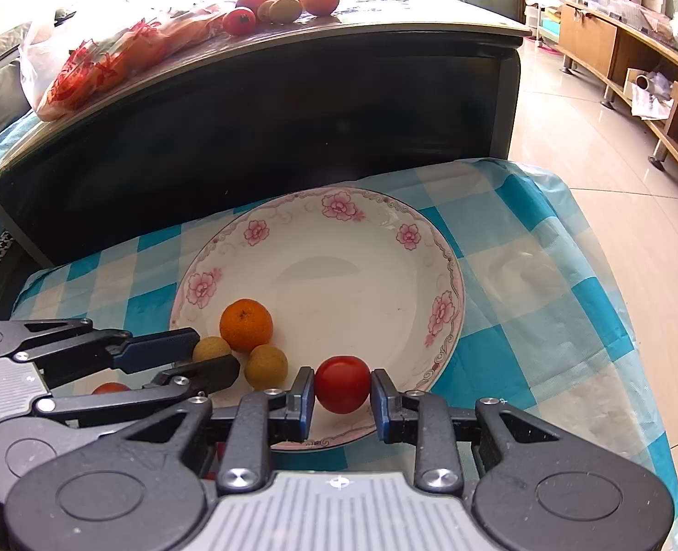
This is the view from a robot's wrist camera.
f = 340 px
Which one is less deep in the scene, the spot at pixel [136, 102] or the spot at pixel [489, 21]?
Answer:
the spot at pixel [489, 21]
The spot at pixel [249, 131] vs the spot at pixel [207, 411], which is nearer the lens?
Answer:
the spot at pixel [207, 411]
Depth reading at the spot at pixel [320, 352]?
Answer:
20.5 centimetres
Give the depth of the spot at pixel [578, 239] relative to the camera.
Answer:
22.4 centimetres
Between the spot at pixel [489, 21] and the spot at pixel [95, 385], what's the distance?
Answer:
42.3 centimetres
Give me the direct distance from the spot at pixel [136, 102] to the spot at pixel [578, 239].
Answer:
37.2 centimetres
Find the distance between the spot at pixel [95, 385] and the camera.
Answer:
22.0 centimetres
